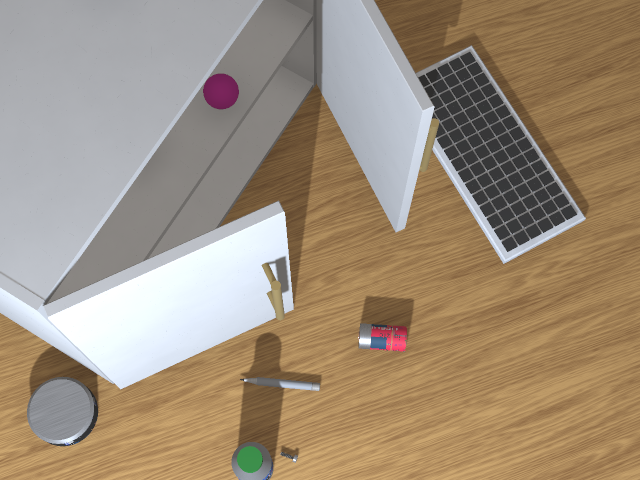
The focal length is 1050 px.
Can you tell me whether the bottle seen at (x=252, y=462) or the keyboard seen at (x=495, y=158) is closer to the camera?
Should be the bottle.
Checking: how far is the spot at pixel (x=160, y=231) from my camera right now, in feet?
About 4.0 feet.
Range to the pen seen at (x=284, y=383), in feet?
The camera is 4.5 feet from the pen seen at (x=284, y=383).
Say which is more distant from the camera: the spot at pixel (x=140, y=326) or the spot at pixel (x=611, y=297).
My answer is the spot at pixel (x=611, y=297).
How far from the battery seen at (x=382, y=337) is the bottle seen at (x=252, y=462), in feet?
They're about 0.8 feet apart.
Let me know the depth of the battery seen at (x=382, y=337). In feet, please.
I'd estimate 4.5 feet.
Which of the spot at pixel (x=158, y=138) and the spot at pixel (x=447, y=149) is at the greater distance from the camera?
The spot at pixel (x=447, y=149), it's more distant.
